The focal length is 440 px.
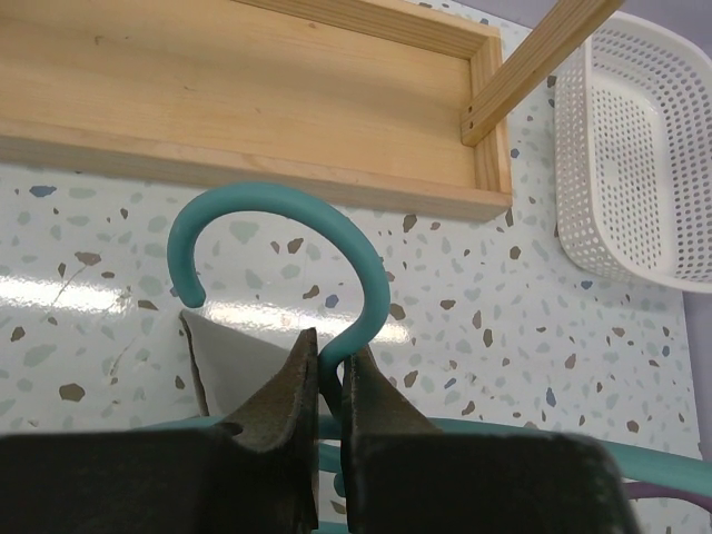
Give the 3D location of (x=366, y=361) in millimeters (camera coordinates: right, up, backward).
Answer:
(1, -24, -118)

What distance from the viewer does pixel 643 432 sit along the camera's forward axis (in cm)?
52.8

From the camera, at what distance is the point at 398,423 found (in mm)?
78

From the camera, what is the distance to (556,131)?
574 millimetres

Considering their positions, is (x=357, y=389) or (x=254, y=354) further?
(x=254, y=354)

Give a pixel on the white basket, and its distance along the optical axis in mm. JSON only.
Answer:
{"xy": [651, 156], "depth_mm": 638}

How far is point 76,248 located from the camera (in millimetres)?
379

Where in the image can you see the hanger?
(273, 196)

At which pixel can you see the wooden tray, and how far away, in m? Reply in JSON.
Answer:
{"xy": [256, 100], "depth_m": 0.458}

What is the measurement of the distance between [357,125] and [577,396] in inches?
16.07

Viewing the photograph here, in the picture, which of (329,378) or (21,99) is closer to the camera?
(329,378)

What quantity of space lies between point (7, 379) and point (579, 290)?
59.6 cm

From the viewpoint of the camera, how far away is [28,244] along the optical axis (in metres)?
0.369

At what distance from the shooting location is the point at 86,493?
3.1 cm

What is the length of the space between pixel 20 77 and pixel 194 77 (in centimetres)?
14.9

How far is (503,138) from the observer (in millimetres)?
492

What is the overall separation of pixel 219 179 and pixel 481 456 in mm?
415

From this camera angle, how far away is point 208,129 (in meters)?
0.435

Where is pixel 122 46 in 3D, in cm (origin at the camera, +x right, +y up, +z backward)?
(-23.9, 22.3, -42.6)

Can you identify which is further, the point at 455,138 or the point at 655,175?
the point at 655,175
